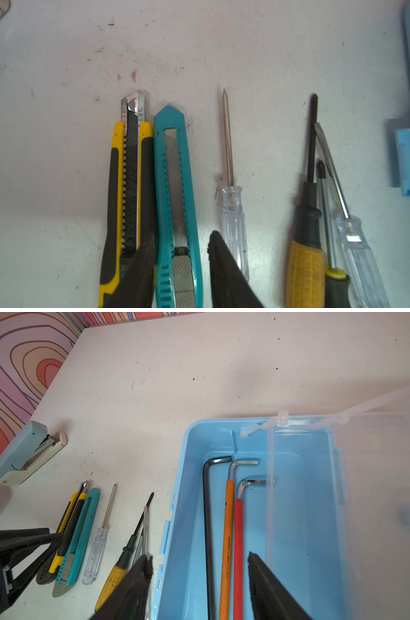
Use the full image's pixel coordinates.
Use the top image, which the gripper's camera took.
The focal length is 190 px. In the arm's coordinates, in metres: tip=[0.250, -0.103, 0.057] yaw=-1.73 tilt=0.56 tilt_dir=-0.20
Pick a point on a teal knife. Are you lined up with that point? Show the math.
Teal knife: pixel (170, 171)
Where the gripper would land: (176, 215)
Error right in the picture ≈ -0.004 m
Error up in the picture ≈ 0.032 m
Picture right, in the arm's axes = (cos(yaw), sin(yaw)) = (cos(-1.73), sin(-1.73)) = (-0.159, -0.987)
Picture up, in the arm's axes = (-sin(yaw), cos(yaw)) = (0.987, -0.159)
Move = error right × picture right + error up × picture up = -0.004 × (-0.159, -0.987) + 0.032 × (0.987, -0.159) = (0.032, -0.001) m
New position = tip + move = (0.250, -0.103) + (0.032, -0.001) = (0.282, -0.104) m
Distance to move = √(0.032² + (-0.001)²) = 0.032 m
Lined up (within 0.02 m)? 0.032 ≥ 0.02, so no
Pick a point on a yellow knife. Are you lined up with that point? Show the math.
Yellow knife: pixel (132, 177)
Where the gripper would land: (176, 215)
Error right in the picture ≈ -0.033 m
Error up in the picture ≈ 0.028 m
Picture right, in the arm's axes = (cos(yaw), sin(yaw)) = (cos(-1.73), sin(-1.73)) = (-0.159, -0.987)
Picture up, in the arm's axes = (-sin(yaw), cos(yaw)) = (0.987, -0.159)
Move = error right × picture right + error up × picture up = -0.033 × (-0.159, -0.987) + 0.028 × (0.987, -0.159) = (0.033, 0.028) m
New position = tip + move = (0.250, -0.103) + (0.033, 0.028) = (0.283, -0.075) m
Distance to move = √(0.033² + 0.028²) = 0.043 m
Lined up (within 0.02 m)? 0.043 ≥ 0.02, so no
